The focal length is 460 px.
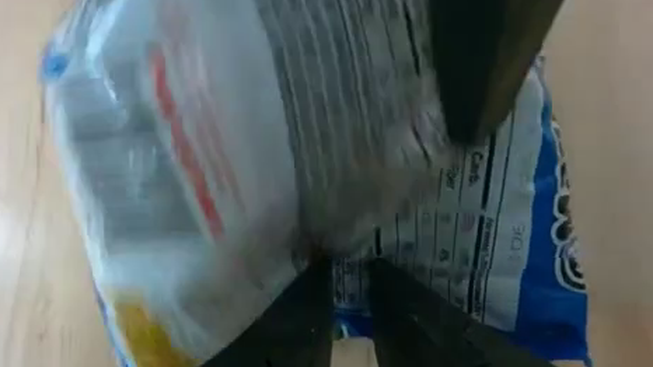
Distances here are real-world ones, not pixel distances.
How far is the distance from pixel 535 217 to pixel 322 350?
5.1 cm

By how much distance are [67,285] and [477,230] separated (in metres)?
0.117

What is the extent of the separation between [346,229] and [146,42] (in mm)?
53

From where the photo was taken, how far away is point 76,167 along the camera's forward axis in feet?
0.294

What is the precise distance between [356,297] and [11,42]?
5.56 inches

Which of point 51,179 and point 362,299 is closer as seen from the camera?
point 362,299

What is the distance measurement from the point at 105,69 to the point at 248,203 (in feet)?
0.122

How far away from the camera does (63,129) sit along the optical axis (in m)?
0.088

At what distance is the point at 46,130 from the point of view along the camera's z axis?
0.141 m

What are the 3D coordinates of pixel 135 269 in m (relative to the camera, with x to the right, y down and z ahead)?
(-0.040, 0.018, 0.093)

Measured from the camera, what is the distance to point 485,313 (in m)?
0.094

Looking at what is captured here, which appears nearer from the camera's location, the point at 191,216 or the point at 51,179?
the point at 191,216

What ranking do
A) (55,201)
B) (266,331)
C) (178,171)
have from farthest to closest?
1. (55,201)
2. (178,171)
3. (266,331)

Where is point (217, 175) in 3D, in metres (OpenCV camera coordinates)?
(-0.021, -0.001, 0.089)

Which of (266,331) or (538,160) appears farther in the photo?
(538,160)

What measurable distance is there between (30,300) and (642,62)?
18.4 centimetres

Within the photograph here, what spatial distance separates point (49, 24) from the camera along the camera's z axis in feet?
0.483

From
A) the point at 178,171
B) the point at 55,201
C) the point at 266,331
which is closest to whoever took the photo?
the point at 266,331

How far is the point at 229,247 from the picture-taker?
0.093 meters

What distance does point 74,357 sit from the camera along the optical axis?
128mm

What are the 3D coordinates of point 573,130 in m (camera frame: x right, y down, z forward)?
(0.063, -0.013, 0.118)

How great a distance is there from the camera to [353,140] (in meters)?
0.087

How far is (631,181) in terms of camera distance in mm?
114
